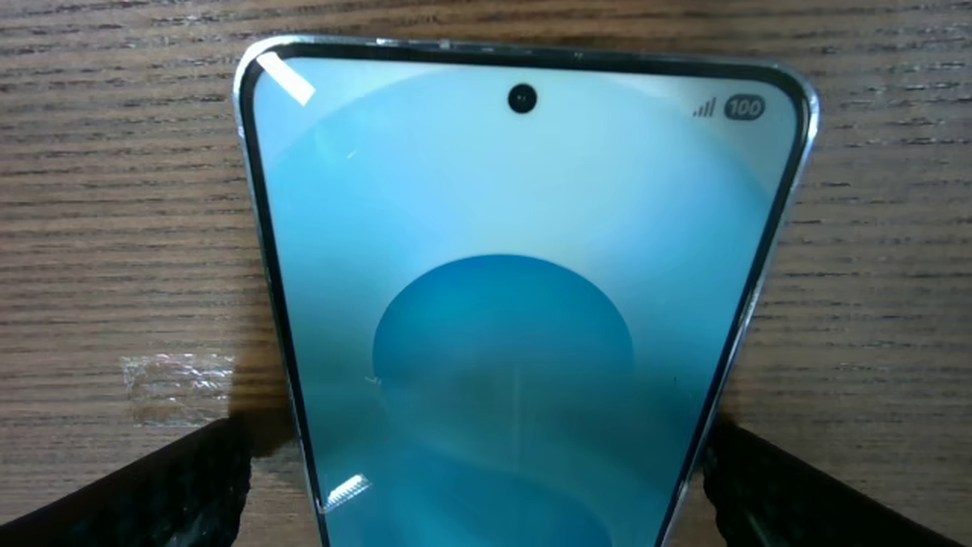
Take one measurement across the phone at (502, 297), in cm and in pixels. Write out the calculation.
True span ≈ 7.5 cm
Edge pixels: (271, 289), (752, 307)
Span in the image = √((752 - 271)² + (307 - 289)²) = 481 px
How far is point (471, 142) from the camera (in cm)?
6.5
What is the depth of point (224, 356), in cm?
8.8
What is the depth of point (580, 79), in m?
0.062
